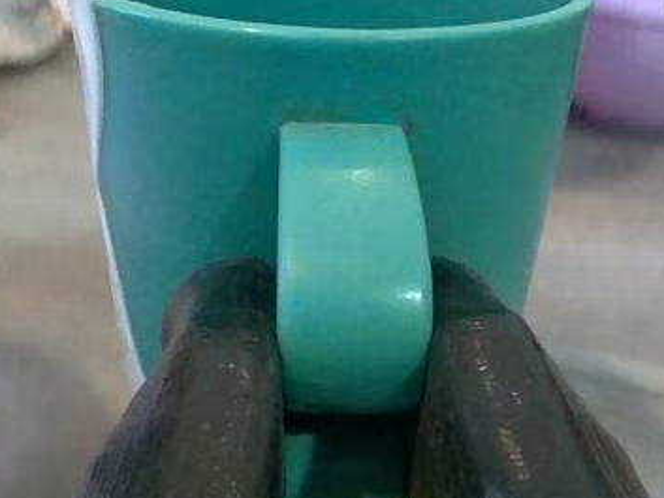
Question: What's the camera's distance to the point at (305, 254) (cm)?
Answer: 7.4cm

Question: Any idea how far the point at (442, 132) is from the point at (305, 254) (cm)?
Answer: 3.4cm

Question: Depth of the point at (442, 132) from the viewer (cm)?
Answer: 10.0cm

Question: Compute the depth of the point at (213, 423) in camera coordinates. Give it in cm.
Answer: 6.0cm

Question: I want the depth gap: how far behind the point at (454, 342) is the point at (17, 444) (cm)?
Answer: 12.2cm

Question: What's the range from the camera to the point at (309, 77) (cm)?
Answer: 9.3cm

Question: distance the point at (213, 423) and the point at (454, 342)
Give it in cm.
Answer: 2.3cm

Question: Give the depth of the point at (433, 410) relative to the camera. Give it in cm.
Answer: 6.7cm

